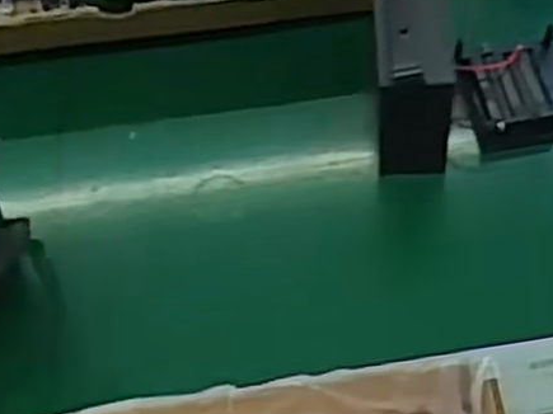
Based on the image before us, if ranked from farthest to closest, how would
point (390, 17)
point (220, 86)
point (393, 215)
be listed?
point (220, 86), point (393, 215), point (390, 17)

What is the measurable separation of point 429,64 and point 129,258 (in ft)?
0.72

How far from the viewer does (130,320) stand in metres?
0.61

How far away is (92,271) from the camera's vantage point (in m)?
0.59

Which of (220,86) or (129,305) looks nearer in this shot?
(129,305)

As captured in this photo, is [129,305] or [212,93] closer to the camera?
[129,305]

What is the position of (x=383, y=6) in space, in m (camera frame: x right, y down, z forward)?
(0.059, -0.111, 0.519)

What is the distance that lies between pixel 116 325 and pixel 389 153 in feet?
0.68

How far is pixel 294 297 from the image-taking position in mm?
625

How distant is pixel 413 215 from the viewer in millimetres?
581

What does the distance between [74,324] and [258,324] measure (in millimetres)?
118

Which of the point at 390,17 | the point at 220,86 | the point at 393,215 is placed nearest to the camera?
the point at 390,17

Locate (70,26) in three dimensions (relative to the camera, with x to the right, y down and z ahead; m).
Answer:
(-0.122, -0.108, 0.577)

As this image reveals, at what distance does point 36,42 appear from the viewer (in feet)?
1.93

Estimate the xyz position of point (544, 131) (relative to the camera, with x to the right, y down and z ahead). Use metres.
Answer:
(0.160, -0.045, 0.555)

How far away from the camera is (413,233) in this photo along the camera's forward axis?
593mm

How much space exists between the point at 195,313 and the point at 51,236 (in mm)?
106

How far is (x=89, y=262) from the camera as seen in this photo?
58.3 centimetres

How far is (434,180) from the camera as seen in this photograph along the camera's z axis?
55.8 cm

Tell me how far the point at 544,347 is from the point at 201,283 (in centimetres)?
22.5

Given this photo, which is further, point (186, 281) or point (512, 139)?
point (186, 281)

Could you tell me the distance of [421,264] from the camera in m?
0.62

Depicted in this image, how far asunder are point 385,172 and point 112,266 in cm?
17.5
